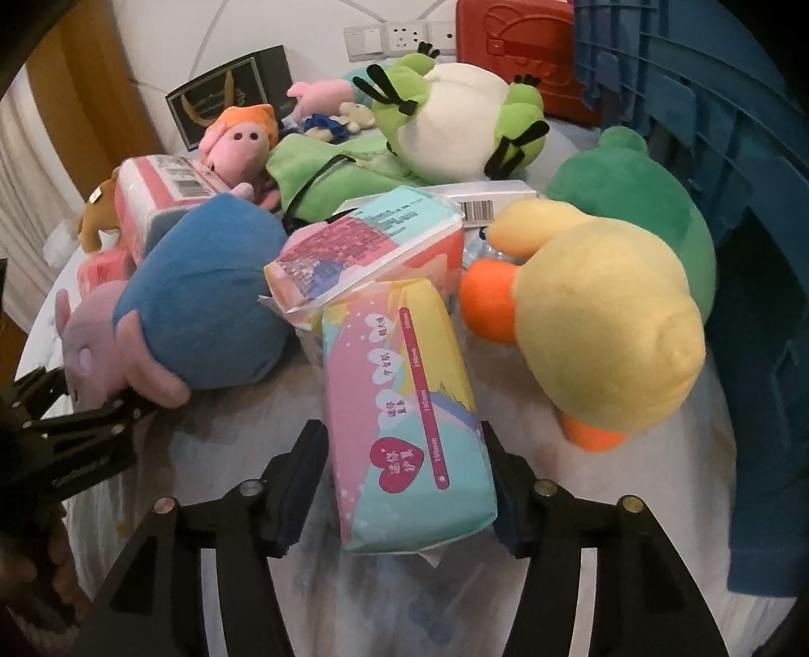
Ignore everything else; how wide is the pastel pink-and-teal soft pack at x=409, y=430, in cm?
4.1 cm
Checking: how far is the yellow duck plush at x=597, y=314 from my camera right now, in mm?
72 mm
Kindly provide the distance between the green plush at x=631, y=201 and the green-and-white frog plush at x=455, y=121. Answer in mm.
135 mm
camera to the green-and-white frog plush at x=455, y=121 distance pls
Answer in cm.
17.3 cm
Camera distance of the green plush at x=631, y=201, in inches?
3.8 in
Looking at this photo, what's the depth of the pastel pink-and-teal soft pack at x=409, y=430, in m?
0.080 m
